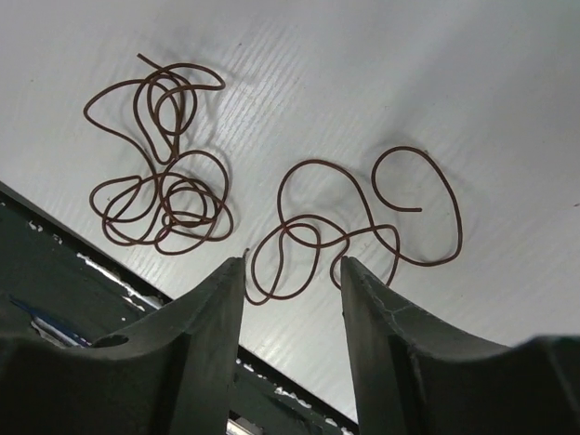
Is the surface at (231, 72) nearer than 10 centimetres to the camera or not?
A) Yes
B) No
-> B) No
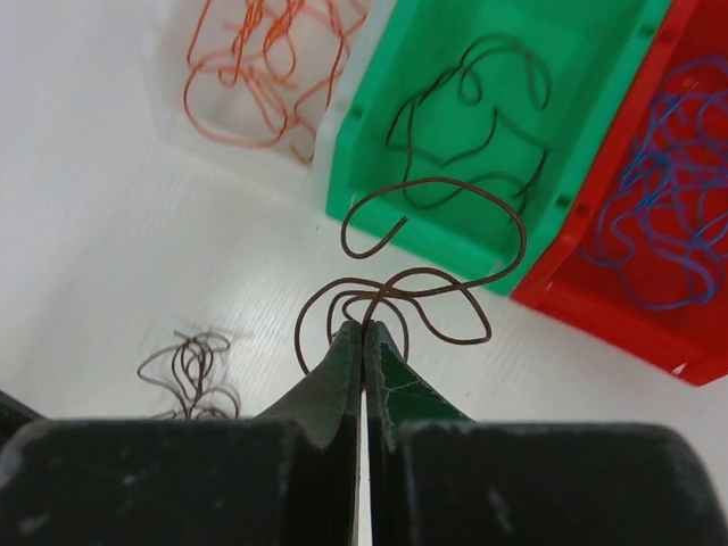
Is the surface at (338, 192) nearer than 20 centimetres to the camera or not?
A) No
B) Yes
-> A) No
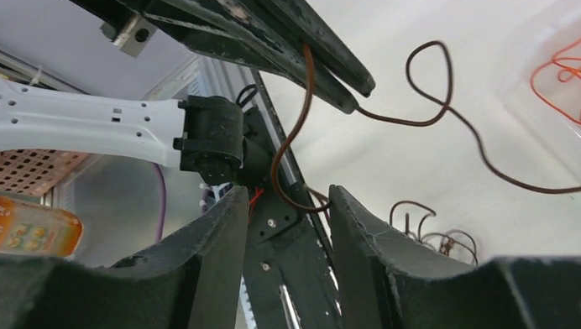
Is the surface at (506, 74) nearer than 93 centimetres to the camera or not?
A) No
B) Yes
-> B) Yes
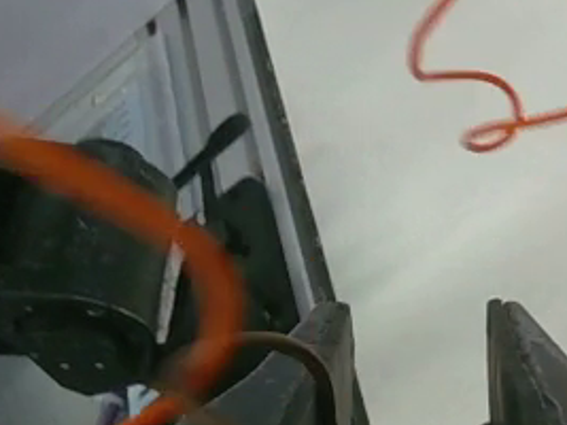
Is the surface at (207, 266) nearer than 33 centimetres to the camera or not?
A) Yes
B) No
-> B) No
